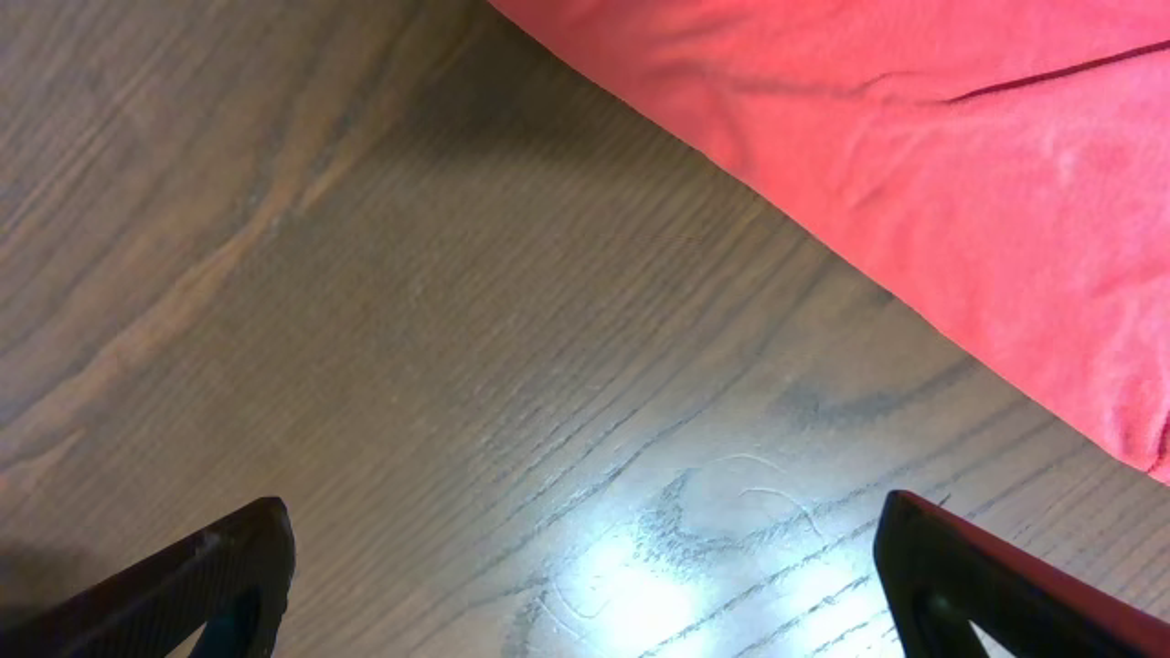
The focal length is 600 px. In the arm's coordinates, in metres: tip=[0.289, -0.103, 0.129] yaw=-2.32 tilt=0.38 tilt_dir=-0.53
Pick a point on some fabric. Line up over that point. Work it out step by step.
Fabric: pixel (944, 127)
Going straight down, the gripper lands at: (611, 395)
Offset right in the picture ~ 0.119 m
Offset up in the picture ~ 0.100 m
Picture right, in the arm's axes = (cos(yaw), sin(yaw)) = (cos(-2.32), sin(-2.32)) = (-0.681, -0.732)
Picture up, in the arm's axes = (-sin(yaw), cos(yaw)) = (0.732, -0.681)
Move = offset right * picture right + offset up * picture up = 0.119 * (-0.681, -0.732) + 0.100 * (0.732, -0.681) = (-0.008, -0.155) m
New position = tip + move = (0.289, -0.103) + (-0.008, -0.155) = (0.281, -0.258) m
Length of the move = sqrt((-0.008)**2 + (-0.155)**2) = 0.155 m
Lined up to begin with (within 0.02 m)? 0.155 >= 0.02, so no
